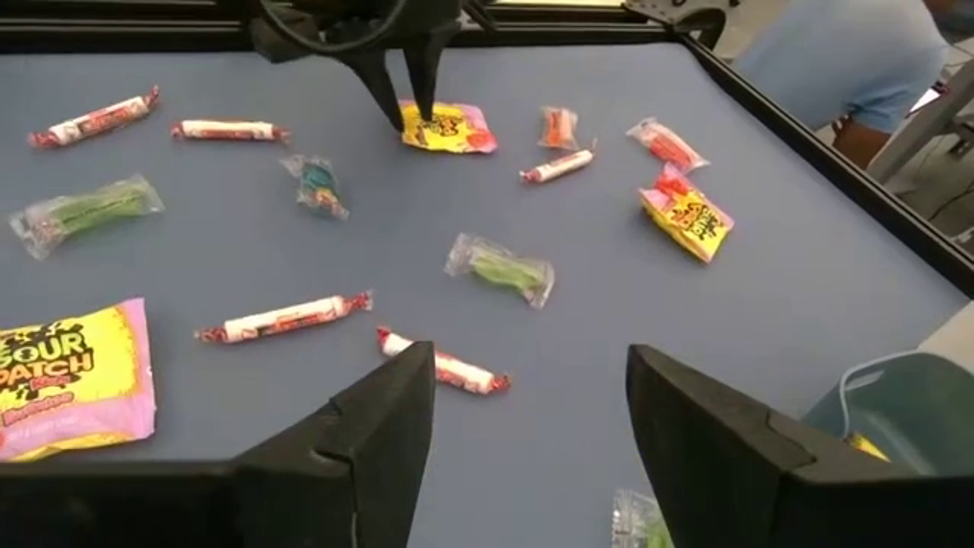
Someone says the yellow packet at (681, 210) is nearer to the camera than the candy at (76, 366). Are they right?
No.
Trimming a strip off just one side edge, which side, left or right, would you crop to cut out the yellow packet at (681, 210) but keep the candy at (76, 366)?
Right.
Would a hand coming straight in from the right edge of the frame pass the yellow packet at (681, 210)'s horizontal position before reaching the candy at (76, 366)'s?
Yes.
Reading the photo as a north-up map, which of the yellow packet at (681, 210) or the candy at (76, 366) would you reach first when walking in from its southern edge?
The candy.
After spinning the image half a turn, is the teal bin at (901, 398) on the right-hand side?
No.
